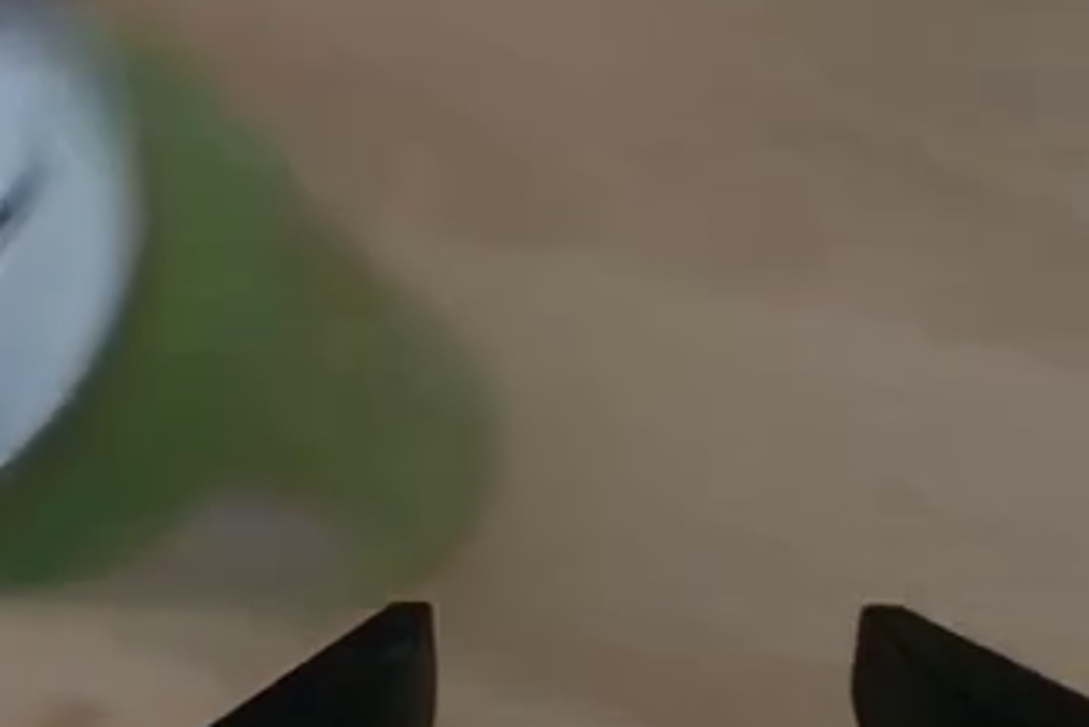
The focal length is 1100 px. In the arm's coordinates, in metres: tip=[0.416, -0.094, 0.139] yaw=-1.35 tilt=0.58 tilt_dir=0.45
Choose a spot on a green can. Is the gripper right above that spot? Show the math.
Green can: pixel (11, 346)
Going straight down, the gripper lands at: (690, 684)
Offset right in the picture ≈ -0.053 m
Offset up in the picture ≈ 0.025 m
Picture right, in the arm's axes = (cos(yaw), sin(yaw)) = (cos(-1.35), sin(-1.35)) = (0.219, -0.976)
Picture up, in the arm's axes = (-sin(yaw), cos(yaw)) = (0.976, 0.219)
Move = offset right × picture right + offset up × picture up = -0.053 × (0.219, -0.976) + 0.025 × (0.976, 0.219) = (0.013, 0.057) m
Goal = tip + move = (0.416, -0.094) + (0.013, 0.057) = (0.429, -0.037) m
Length of the move = √(0.013² + 0.057²) = 0.058 m
Lined up (within 0.02 m)? 0.058 ≥ 0.02, so no
